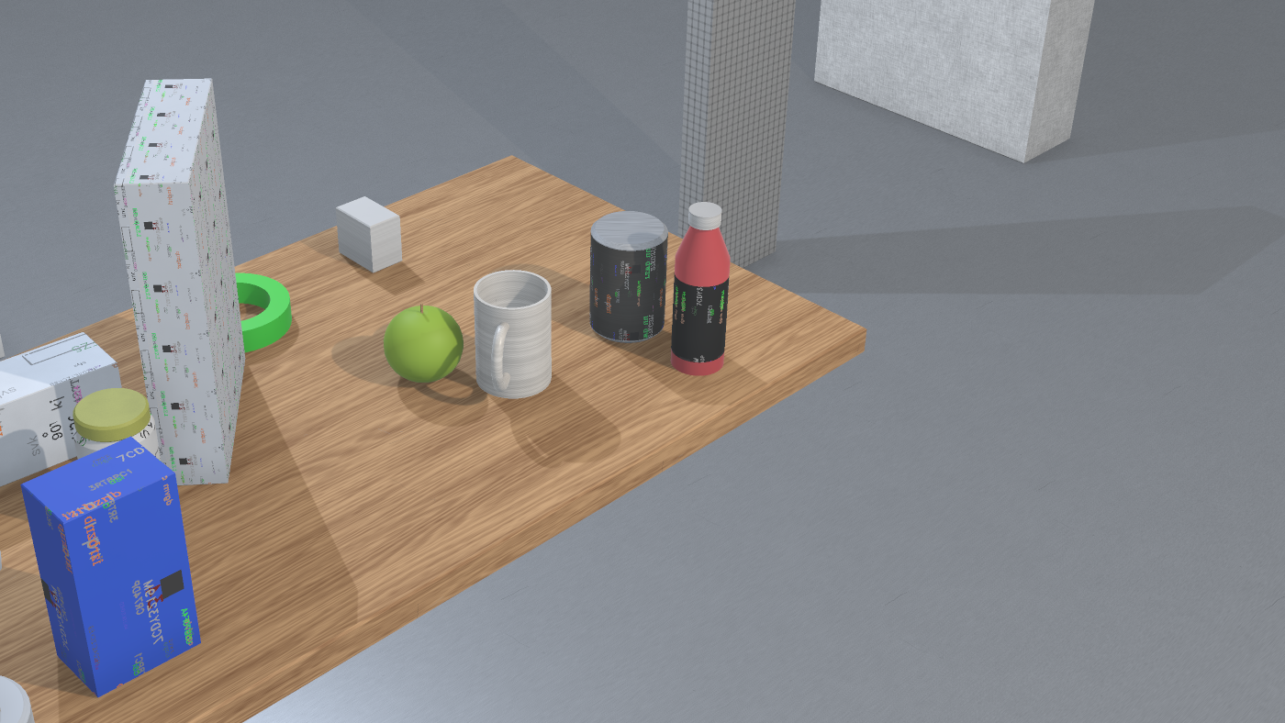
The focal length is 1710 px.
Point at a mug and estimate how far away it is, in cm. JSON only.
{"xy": [513, 333], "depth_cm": 153.8}
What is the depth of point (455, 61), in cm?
376.0
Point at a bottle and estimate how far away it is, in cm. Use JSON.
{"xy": [700, 294], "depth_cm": 156.7}
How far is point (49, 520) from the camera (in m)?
1.170
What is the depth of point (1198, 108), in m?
3.660
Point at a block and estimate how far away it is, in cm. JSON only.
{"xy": [369, 234], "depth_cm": 173.6}
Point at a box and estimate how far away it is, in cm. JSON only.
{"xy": [183, 276], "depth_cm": 134.4}
